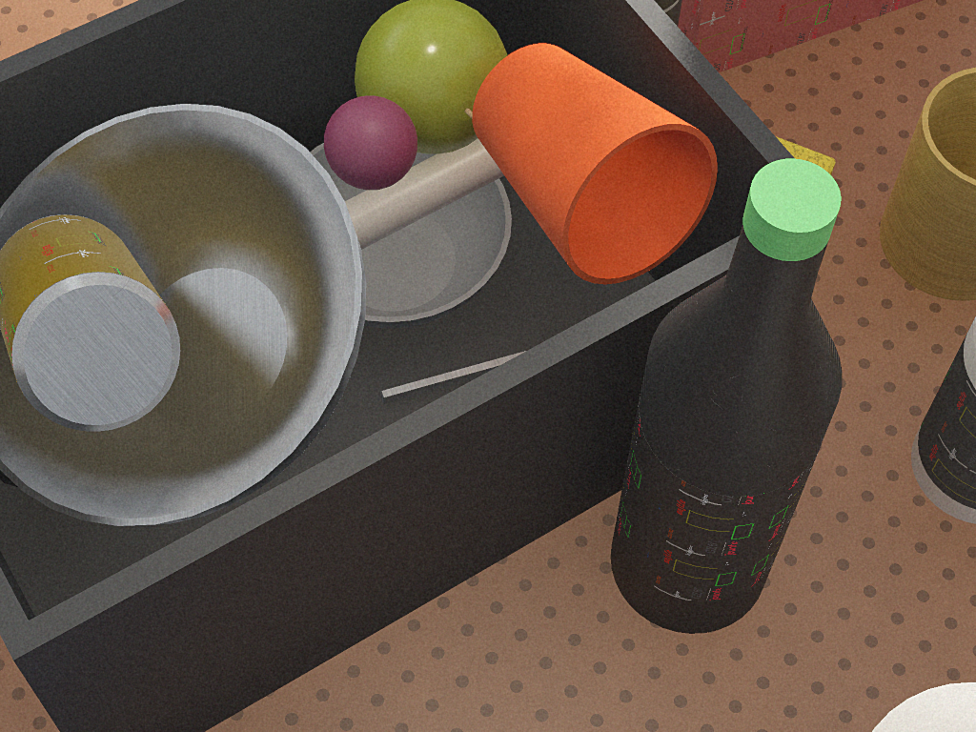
**Question:** which is deeper the bowl located at column 231, row 298 or the can located at column 84, row 325
A: the bowl B: the can
**Answer:** A: the bowl

**Question:** How far is point column 880, row 10 from me, looking through this camera?
A: 57.0 cm B: 99.0 cm C: 32.8 cm
**Answer:** B: 99.0 cm

**Question:** The cup located at column 570, row 138: less than 50 cm from camera?
A: Yes B: No
**Answer:** B: No

